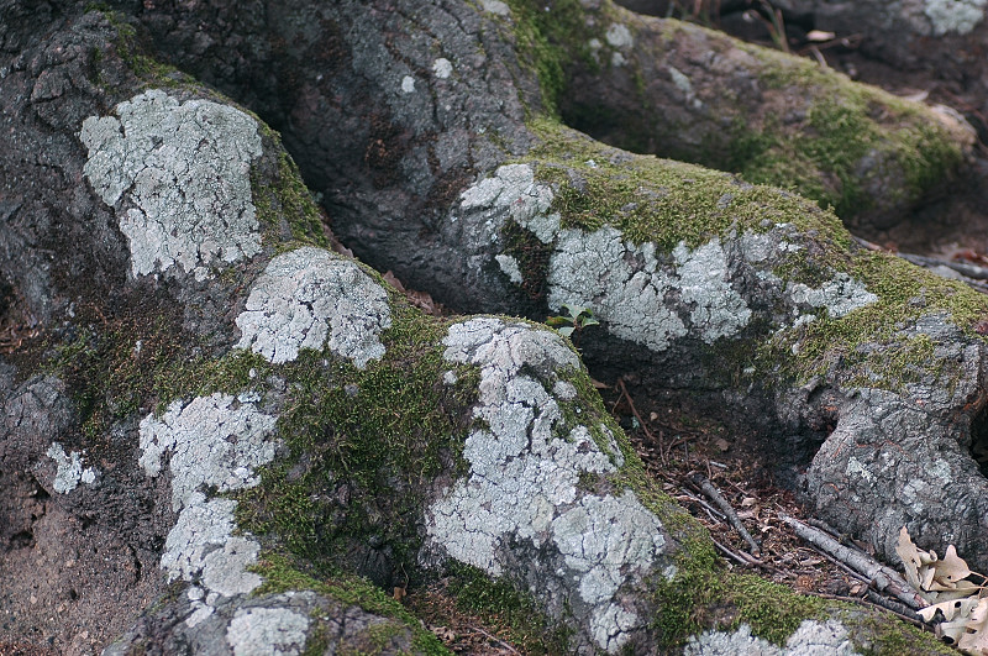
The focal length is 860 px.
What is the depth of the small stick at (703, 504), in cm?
329.9
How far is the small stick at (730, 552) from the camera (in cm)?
299.2
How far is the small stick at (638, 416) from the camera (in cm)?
369.5
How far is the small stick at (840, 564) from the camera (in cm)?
298.4
